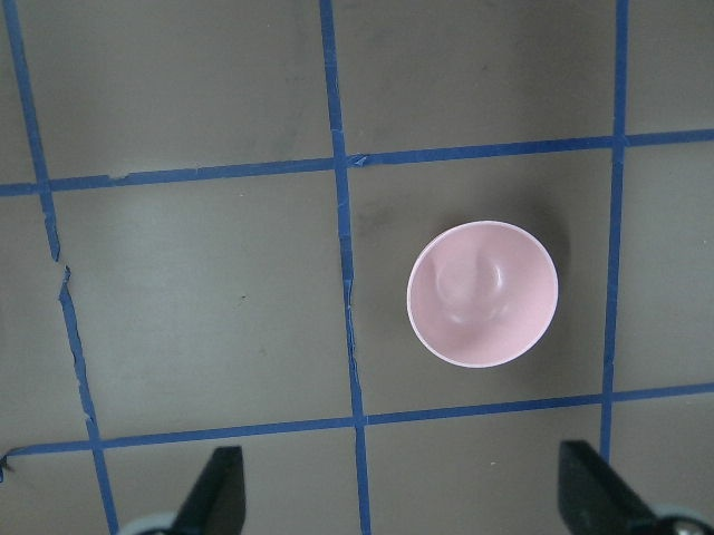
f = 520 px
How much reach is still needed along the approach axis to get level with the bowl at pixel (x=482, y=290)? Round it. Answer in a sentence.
The along-axis distance from the fingertips to the bowl at pixel (x=482, y=290) works out to 30 cm.
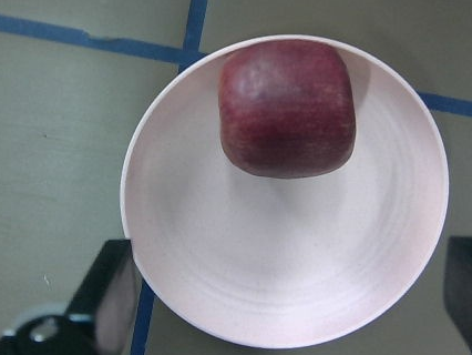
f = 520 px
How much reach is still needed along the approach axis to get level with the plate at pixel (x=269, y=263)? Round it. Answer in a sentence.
The along-axis distance from the fingertips to the plate at pixel (x=269, y=263) works out to 17 cm.
